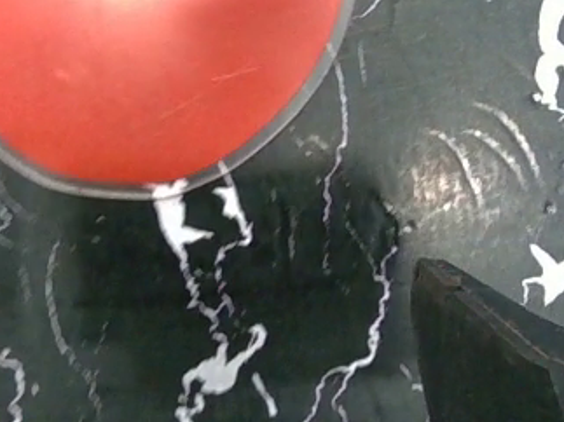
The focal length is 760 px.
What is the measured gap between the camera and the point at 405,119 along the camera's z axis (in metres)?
0.162

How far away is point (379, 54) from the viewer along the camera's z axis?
6.21 inches

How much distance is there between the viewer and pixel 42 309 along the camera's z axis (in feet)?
0.553

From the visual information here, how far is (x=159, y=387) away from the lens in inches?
6.92

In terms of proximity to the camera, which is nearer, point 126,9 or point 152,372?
point 126,9

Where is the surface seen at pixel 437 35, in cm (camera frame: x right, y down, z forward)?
(3.2, -3.6, 15.7)

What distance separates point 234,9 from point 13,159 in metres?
0.057

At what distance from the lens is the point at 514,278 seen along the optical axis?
0.571 ft

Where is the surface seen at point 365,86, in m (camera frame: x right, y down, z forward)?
(0.017, -0.026, 0.159)

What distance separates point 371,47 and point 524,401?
0.084 m

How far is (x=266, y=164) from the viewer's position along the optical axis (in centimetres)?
16.3

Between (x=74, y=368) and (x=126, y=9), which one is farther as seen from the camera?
(x=74, y=368)

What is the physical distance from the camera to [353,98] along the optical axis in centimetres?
16.0

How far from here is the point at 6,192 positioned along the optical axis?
16.0cm

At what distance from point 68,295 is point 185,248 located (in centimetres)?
2.9

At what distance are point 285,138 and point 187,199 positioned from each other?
0.025 m

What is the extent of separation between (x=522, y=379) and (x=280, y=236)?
0.257 feet

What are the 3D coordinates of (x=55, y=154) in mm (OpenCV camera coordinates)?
(-49, -12, 159)

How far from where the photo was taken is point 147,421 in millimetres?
178

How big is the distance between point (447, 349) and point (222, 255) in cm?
5.9
